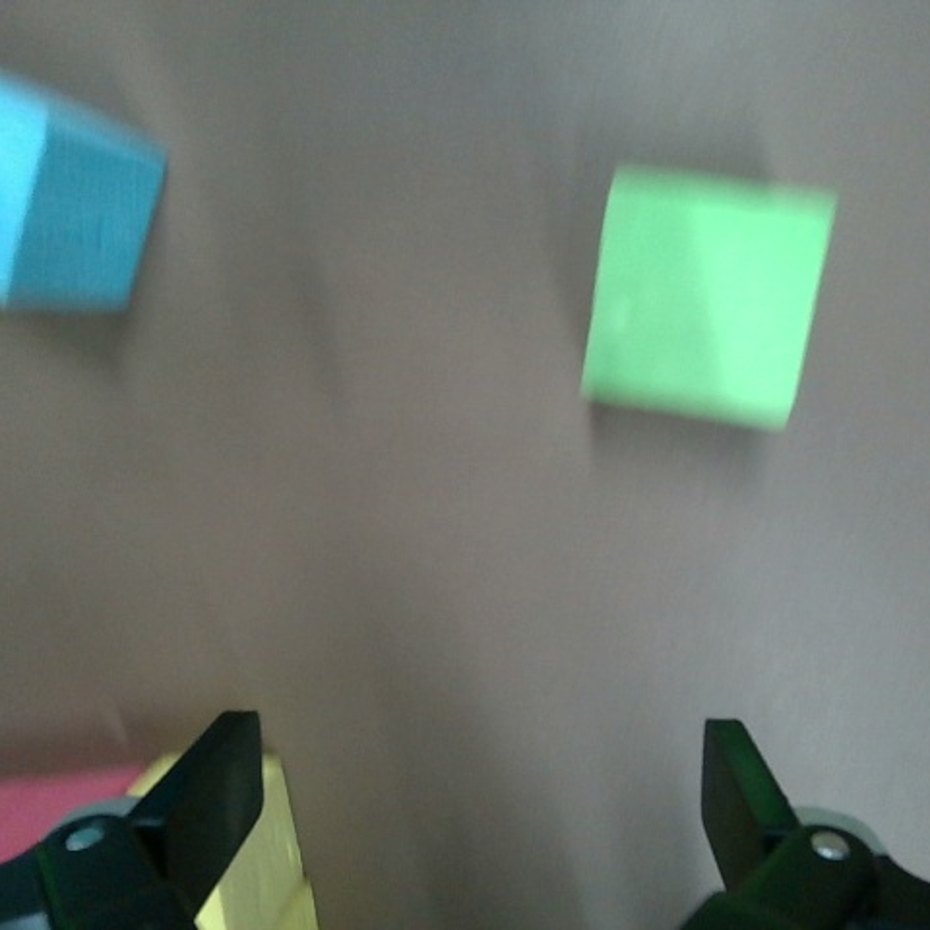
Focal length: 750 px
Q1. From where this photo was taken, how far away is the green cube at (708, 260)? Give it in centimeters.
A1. 20.8 centimetres

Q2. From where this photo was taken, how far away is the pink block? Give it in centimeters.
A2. 33.1 centimetres

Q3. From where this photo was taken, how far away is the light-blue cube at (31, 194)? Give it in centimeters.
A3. 23.2 centimetres

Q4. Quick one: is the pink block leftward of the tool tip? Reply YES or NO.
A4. YES

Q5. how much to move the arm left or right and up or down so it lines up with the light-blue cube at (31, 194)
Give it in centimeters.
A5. Left: 14.6 centimetres / up: 14.3 centimetres

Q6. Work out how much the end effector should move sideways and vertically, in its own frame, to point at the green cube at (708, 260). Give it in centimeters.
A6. Right: 5.9 centimetres / up: 11.7 centimetres

